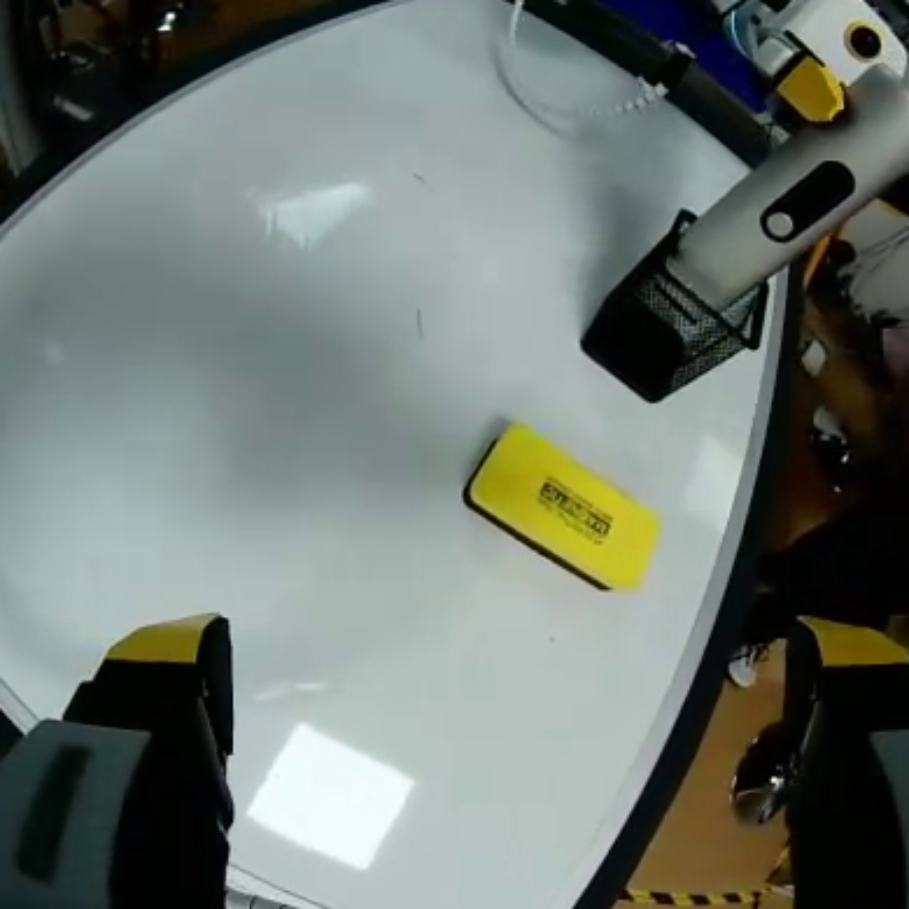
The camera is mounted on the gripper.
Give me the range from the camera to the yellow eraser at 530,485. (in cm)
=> 26.3 centimeters
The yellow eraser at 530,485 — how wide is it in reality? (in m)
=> 0.053 meters
